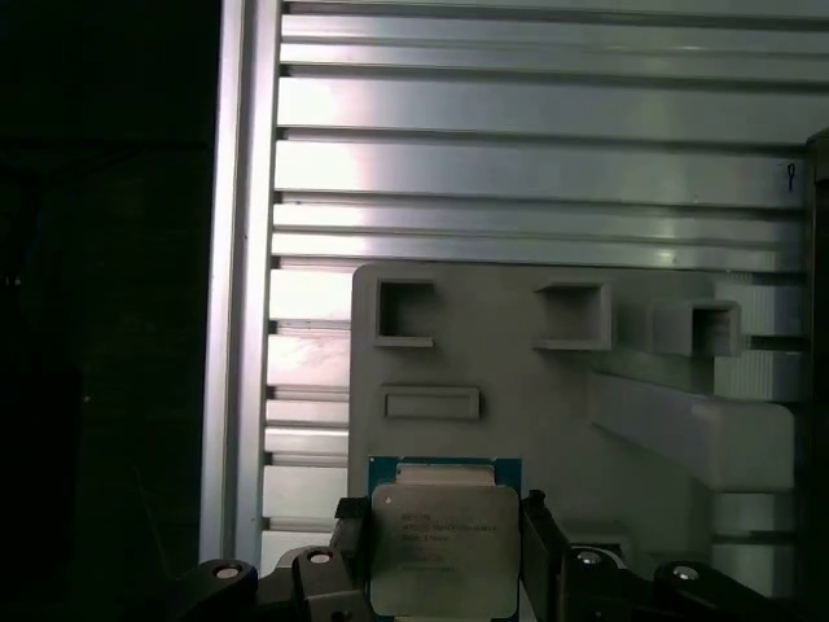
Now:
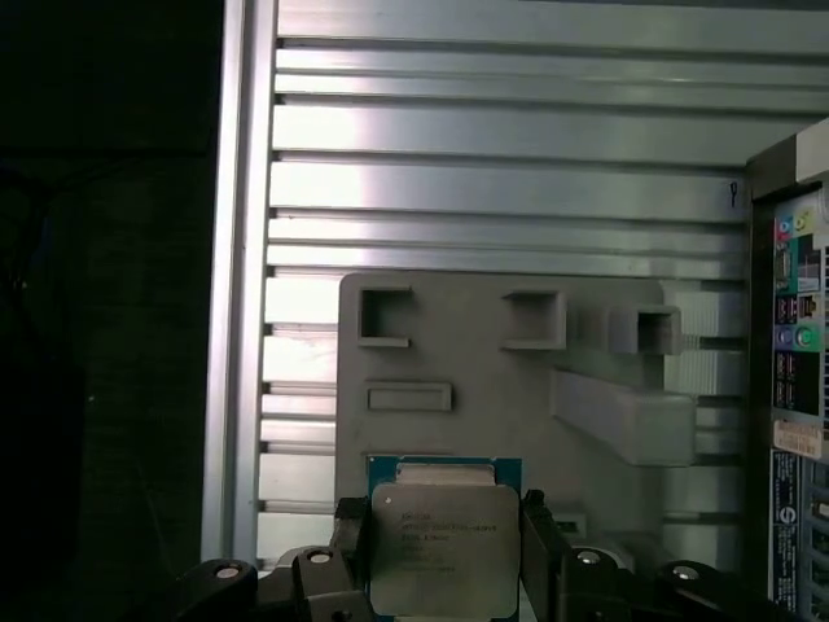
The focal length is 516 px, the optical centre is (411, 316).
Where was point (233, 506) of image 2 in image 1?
[235, 517]
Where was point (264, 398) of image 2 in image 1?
[269, 403]
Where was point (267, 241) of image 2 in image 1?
[272, 229]
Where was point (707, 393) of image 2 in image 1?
[762, 398]
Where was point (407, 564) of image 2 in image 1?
moved
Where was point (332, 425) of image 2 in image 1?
[344, 434]
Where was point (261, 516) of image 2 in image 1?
[265, 534]
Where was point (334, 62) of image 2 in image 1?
[345, 30]
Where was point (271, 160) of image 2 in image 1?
[276, 138]
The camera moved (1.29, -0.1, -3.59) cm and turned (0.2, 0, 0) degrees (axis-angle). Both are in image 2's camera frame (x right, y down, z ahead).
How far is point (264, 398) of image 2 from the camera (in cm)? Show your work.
Match in image 1: (269, 403)
Lens distortion: small
With the camera's turn undone = (269, 403) rotated by (-0.2, 0, 0) degrees = (269, 405)
Shift in y = 405 - 398 = 7 px, too small to triangulate
Estimated depth ≈ 35.0 cm
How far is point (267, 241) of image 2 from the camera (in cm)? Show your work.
Match in image 1: (272, 229)
Lens distortion: small
With the camera's turn undone = (272, 229) rotated by (-0.2, 0, 0) degrees = (272, 231)
Shift in y = 231 - 241 = -10 px
Pixels from centre = 231 - 316 = -85 px
Depth = (focal length * move down - pixels from centre * move ahead) / shift = (516 * (-0.1) - (-85) * (-3.59)) / (-10) = (-51.6 - 305.15) / (-10) = -356.75 / (-10) = 35.7 cm
